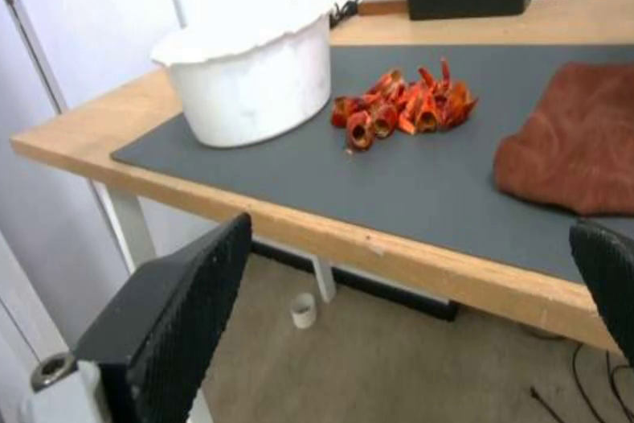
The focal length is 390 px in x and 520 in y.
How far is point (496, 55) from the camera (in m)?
0.565
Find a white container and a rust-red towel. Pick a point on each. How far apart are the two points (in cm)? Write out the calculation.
White container: pixel (251, 77), depth ≈ 43.8 cm
Rust-red towel: pixel (609, 141), depth ≈ 30.3 cm
Offset in the image plane ≈ 33.0 cm
Depth offset = 43.8 - 30.3 = 13.5 cm
Straight-line distance = √(offset in the image plane² + depth offset²) = √(33.0² + 13.5²) = 35.7 cm
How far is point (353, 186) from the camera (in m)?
0.358
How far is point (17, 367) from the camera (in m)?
0.962
